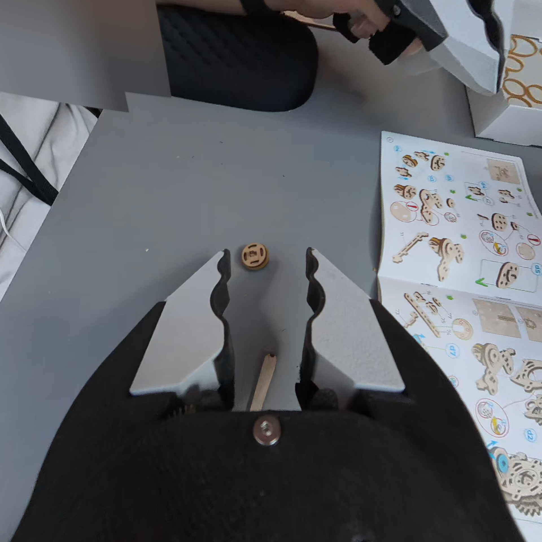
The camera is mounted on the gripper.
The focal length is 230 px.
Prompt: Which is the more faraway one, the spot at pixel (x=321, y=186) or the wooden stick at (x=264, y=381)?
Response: The spot at pixel (x=321, y=186)

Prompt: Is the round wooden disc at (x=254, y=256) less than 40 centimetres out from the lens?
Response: Yes

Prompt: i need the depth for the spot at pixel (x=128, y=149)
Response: 20.0 centimetres

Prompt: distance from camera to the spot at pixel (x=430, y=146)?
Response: 22.2 centimetres

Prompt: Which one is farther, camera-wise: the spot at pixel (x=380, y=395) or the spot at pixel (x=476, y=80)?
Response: The spot at pixel (x=476, y=80)

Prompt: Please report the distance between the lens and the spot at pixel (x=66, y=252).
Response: 16.9 centimetres

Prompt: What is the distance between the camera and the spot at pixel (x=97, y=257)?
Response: 16.9 centimetres

